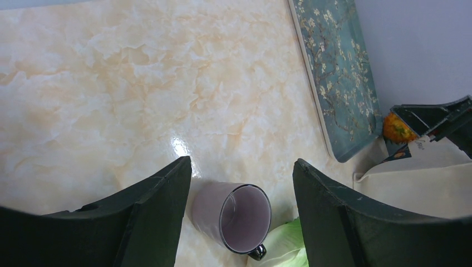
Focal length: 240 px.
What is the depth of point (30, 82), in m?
0.262
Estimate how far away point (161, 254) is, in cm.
9.6
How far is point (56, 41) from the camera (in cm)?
27.9
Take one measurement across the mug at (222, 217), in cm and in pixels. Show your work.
Physical span ≈ 11.4 cm
Endpoints: (192, 213), (270, 224)
Span in the image = √((270 - 192)² + (224 - 213)²) = 79 px
